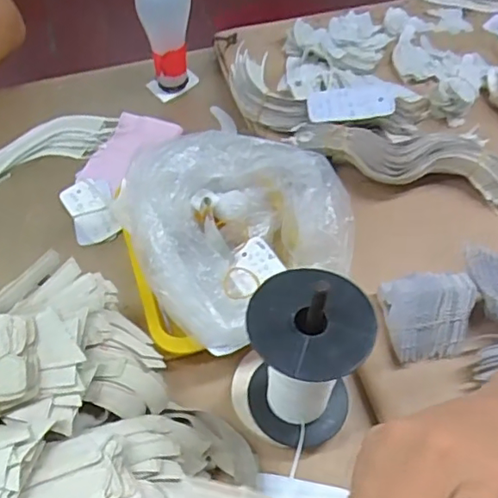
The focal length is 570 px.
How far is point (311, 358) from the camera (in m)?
0.47
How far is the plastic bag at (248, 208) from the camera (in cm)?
62.2
